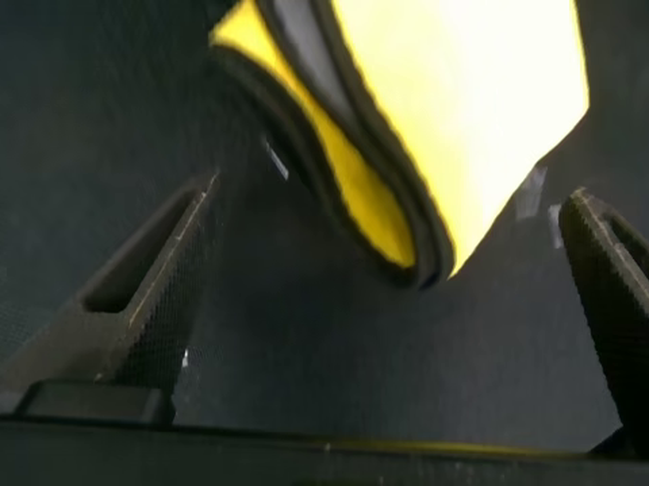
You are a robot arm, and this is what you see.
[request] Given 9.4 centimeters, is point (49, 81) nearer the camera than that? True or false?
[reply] false
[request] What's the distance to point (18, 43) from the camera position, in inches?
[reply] 6.0
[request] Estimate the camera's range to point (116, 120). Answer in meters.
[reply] 0.165
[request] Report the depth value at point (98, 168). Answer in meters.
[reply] 0.166
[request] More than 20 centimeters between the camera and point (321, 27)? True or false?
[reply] false
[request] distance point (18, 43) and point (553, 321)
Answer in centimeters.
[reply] 29.8
